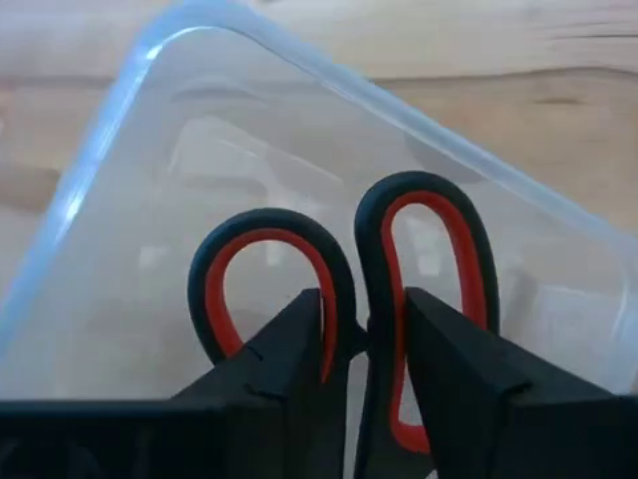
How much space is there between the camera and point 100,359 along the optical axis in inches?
7.23

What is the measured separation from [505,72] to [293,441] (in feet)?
0.490

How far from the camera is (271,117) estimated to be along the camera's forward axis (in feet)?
0.608

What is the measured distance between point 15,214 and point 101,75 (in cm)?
8.4

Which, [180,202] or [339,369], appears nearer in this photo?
[339,369]

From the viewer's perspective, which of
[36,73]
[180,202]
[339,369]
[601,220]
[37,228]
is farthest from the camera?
[36,73]

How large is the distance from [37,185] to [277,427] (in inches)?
8.82

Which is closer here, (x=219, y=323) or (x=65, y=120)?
(x=219, y=323)

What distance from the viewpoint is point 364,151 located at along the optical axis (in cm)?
16.8

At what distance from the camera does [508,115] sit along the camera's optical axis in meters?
0.153

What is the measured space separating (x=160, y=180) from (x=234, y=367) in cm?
15.0

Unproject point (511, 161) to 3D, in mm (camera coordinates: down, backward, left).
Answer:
(-27, -149, -67)

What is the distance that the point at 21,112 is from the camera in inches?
9.48

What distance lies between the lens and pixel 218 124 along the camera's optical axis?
19.4 cm

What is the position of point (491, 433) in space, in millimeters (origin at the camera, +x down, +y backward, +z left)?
(28, -62, -25)

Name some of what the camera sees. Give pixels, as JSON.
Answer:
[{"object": "red-and-black scissors", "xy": [364, 266]}]

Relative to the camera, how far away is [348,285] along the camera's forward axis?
0.329 ft

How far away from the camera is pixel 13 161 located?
23.3 centimetres
